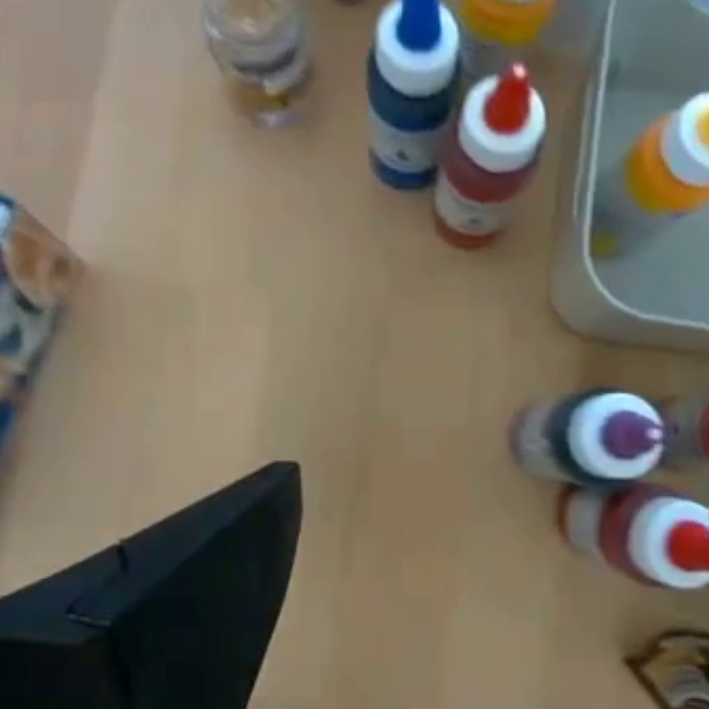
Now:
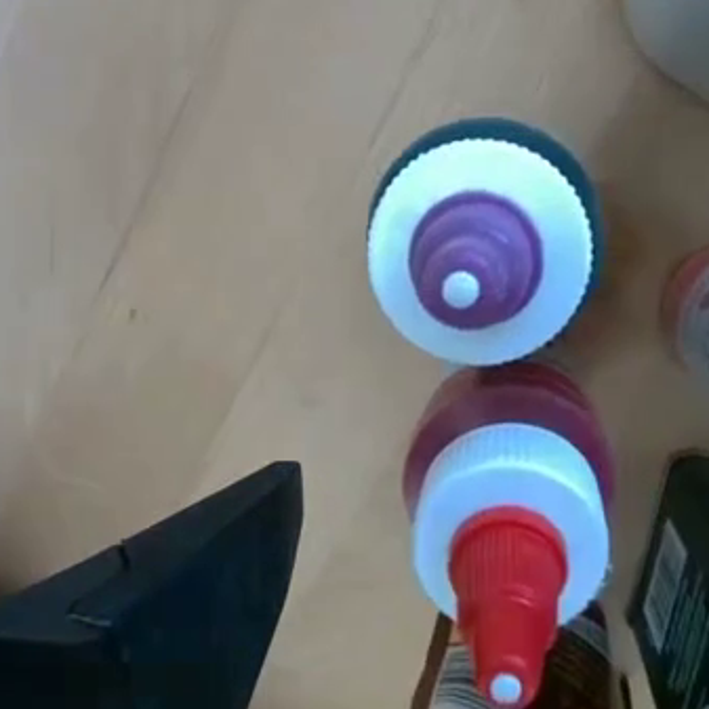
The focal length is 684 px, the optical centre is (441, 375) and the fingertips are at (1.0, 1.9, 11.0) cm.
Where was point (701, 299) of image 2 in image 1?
[673, 430]
